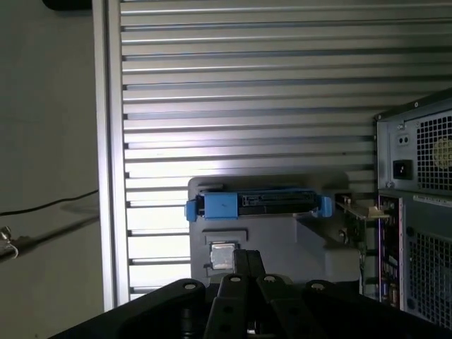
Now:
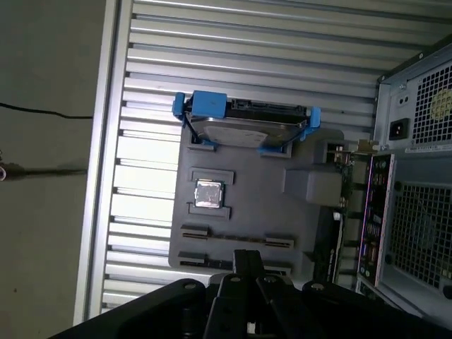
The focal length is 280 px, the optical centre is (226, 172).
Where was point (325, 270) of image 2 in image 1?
hidden
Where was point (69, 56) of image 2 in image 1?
[57, 96]
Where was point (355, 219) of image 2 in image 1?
[370, 256]
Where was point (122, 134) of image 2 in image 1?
[130, 205]
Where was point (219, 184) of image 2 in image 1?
[233, 245]
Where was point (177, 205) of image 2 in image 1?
[195, 269]
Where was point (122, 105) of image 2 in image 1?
[126, 177]
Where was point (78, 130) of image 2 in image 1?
[77, 168]
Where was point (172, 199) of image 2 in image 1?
[188, 262]
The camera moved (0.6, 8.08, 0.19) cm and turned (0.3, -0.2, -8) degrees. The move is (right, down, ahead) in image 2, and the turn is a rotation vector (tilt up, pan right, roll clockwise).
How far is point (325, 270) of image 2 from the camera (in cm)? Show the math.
In image 1: hidden, so can't triangulate
Depth by eye ≈ 30.4 cm
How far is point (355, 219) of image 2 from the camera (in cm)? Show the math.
In image 1: (370, 256)
Lens distortion: small
With the camera's turn undone = (370, 256) rotated by (-0.3, 0.2, 8) degrees = (358, 277)
Parallax in y = 277 - 219 = 58 px
Pixels from centre = 277 - 172 = 105 px
Depth = (focal length · move down - pixels from centre · move ahead) / parallax = (280 · 8.08 - 105 · 0.19) / 58 = (2262.4 - 19.95) / 58 = 2242.45 / 58 = 38.7 cm
